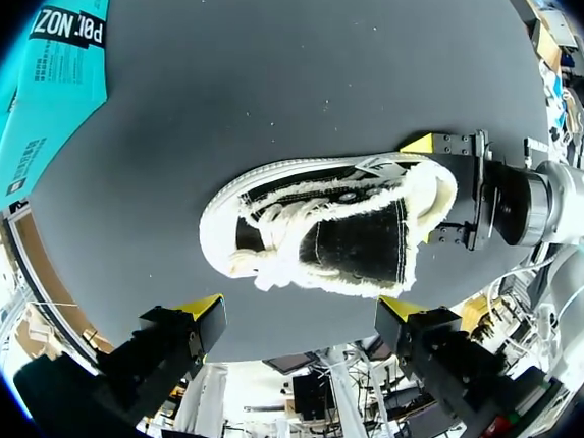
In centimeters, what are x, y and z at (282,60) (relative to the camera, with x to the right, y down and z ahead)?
(-1.1, -15.3, 16.7)

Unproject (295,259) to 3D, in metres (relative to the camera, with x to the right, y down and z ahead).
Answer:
(0.002, 0.027, 0.145)

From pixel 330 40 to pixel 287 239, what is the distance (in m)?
0.20

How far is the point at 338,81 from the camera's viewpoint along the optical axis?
0.18 metres

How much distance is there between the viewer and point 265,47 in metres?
0.16

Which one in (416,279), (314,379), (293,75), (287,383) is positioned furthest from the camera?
(287,383)

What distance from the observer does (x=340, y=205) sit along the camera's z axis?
130 millimetres

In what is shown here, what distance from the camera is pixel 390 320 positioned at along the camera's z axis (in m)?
0.09

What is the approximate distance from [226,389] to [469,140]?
273.9 cm

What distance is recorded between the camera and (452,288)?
11.64 inches

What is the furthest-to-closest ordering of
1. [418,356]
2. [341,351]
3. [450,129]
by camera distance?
[341,351], [450,129], [418,356]

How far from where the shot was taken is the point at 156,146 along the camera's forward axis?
7.50 inches

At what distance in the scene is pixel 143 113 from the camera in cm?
17.5

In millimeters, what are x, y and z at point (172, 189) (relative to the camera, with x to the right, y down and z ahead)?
(-132, -32, 211)

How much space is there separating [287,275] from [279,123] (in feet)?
0.45

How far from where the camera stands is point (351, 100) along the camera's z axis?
0.18 m

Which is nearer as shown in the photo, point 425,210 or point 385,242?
point 385,242

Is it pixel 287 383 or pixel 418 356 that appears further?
pixel 287 383

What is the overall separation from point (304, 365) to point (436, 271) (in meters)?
1.03

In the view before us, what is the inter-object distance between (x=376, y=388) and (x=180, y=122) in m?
1.26

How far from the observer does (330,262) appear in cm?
14.5

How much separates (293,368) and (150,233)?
114.5 cm

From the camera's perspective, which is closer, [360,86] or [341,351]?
[360,86]
